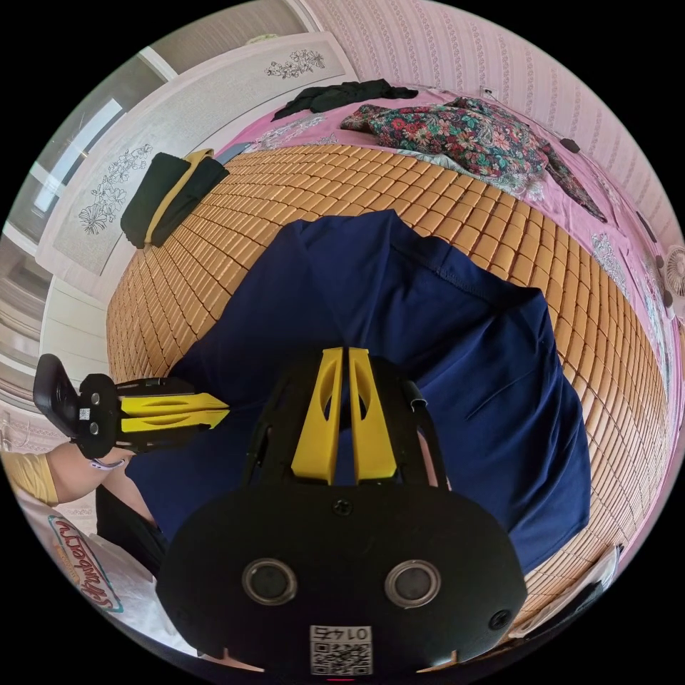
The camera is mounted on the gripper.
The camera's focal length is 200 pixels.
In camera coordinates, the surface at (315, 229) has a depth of 220 mm.
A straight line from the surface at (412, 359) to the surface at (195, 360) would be 261 mm long.
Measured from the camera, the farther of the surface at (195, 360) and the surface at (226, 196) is the surface at (226, 196).
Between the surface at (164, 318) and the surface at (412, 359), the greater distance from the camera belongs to the surface at (164, 318).
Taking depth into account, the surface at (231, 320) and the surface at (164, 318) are 217 mm apart.
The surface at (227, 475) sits 185 mm from the camera.
